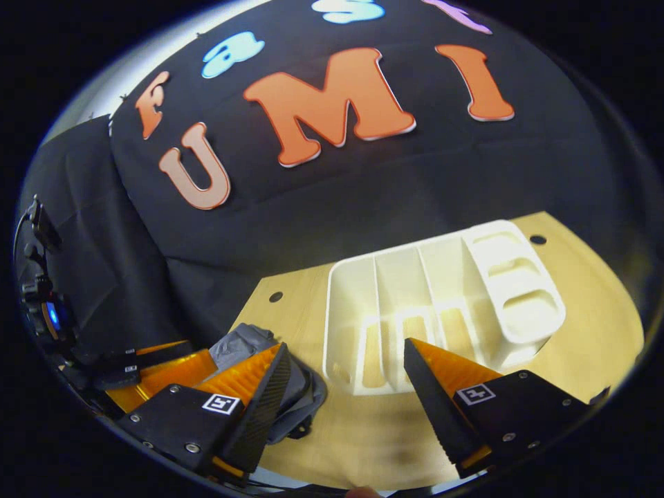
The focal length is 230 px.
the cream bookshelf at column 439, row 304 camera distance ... 0.408 m
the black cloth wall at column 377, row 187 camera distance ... 0.525 m
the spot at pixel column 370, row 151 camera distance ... 0.466 m
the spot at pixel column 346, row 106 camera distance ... 0.397 m
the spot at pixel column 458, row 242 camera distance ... 0.326 m
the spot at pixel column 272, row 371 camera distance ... 0.102 m
